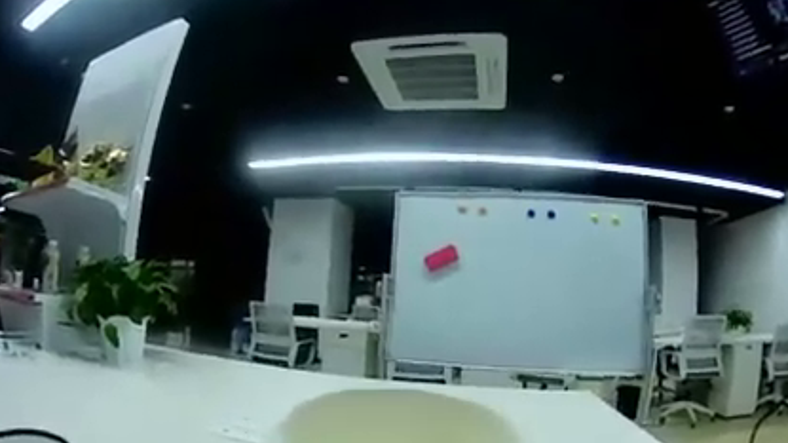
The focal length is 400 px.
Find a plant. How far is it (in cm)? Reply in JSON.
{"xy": [112, 288], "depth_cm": 86.8}
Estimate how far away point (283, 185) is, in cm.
555.5
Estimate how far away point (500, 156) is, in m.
4.006
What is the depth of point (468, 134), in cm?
366.5
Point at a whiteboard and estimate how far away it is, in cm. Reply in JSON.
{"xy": [544, 289], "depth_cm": 126.1}
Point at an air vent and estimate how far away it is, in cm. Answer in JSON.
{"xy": [420, 71], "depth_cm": 243.1}
